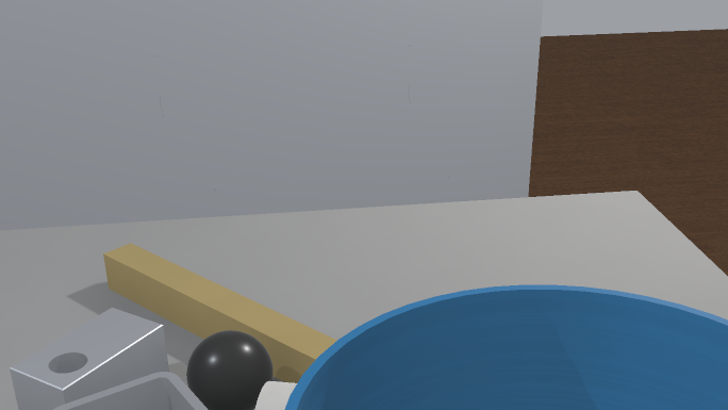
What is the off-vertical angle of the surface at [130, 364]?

approx. 0°

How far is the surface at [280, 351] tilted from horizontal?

approx. 90°

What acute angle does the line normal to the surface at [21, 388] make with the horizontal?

approx. 0°

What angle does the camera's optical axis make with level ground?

approx. 23°

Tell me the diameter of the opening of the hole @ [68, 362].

approx. 1.6 centimeters

